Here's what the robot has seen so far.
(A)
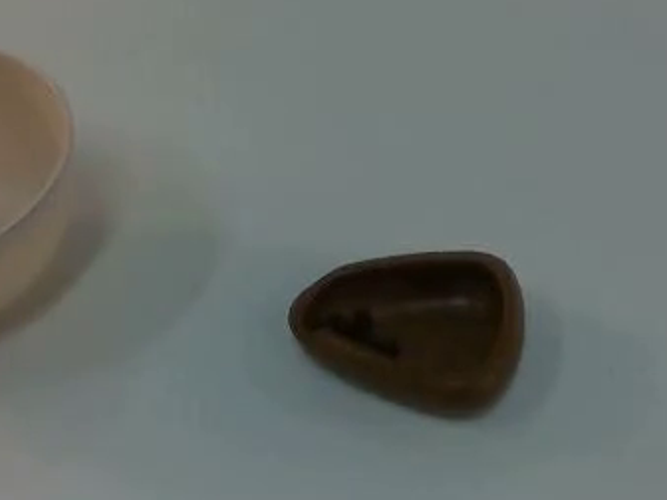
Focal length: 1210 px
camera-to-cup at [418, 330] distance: 497 mm
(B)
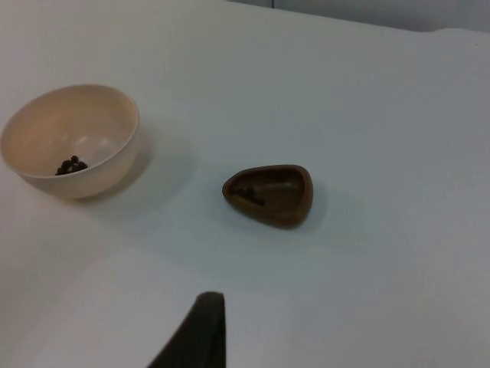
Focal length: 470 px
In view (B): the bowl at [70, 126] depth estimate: 560 mm
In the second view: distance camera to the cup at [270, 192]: 500 mm
